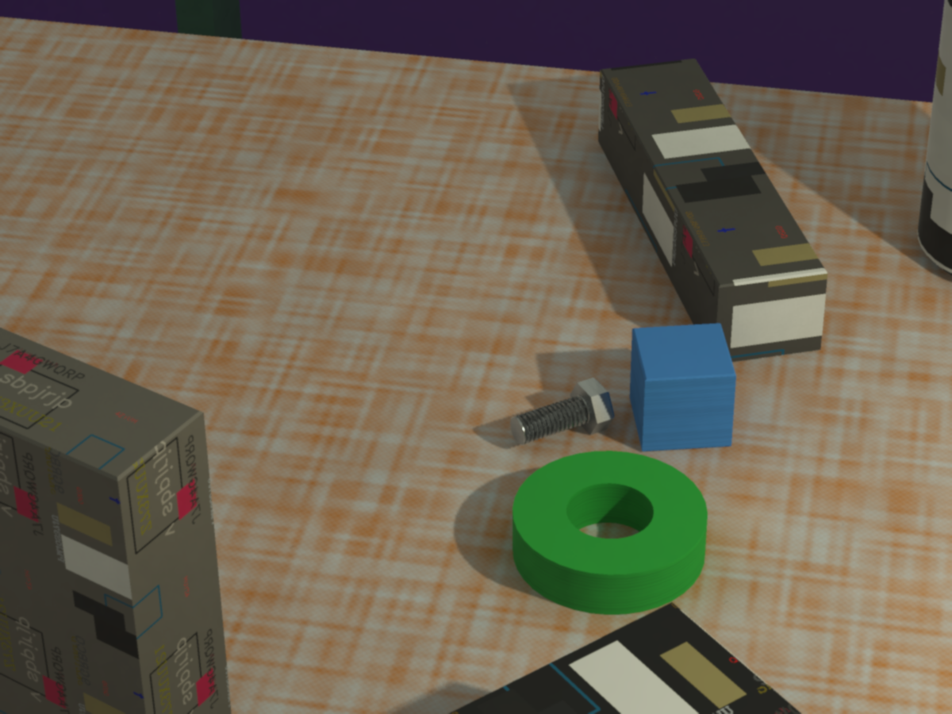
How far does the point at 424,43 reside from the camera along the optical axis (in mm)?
2672

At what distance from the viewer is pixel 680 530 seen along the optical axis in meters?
0.872

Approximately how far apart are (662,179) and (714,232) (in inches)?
1.83

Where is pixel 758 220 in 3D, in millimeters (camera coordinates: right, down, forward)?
(117, -57, 1002)

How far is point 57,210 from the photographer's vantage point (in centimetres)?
108.7

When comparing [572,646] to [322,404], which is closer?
[572,646]

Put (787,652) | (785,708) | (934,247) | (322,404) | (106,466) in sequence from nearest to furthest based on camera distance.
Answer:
(106,466), (785,708), (787,652), (322,404), (934,247)

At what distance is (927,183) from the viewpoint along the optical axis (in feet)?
3.381

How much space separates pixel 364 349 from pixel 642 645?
275 millimetres

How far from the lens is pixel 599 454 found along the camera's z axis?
908 millimetres

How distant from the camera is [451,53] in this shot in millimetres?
2652

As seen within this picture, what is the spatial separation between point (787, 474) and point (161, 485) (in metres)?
0.318

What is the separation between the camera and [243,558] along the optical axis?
0.891 meters

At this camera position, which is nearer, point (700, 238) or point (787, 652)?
point (787, 652)

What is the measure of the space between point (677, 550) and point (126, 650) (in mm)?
232

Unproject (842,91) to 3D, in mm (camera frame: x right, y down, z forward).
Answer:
(391, -283, 2577)

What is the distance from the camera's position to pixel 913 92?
2.574m
